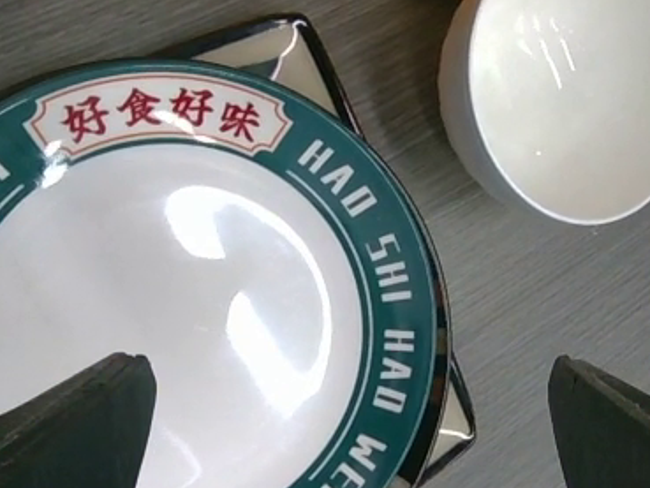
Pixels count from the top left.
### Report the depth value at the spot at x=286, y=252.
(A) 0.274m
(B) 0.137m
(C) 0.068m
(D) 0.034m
A

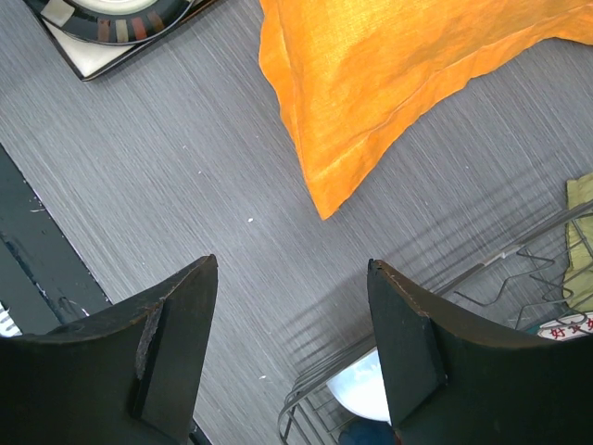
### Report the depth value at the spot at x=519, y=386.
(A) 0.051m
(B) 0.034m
A

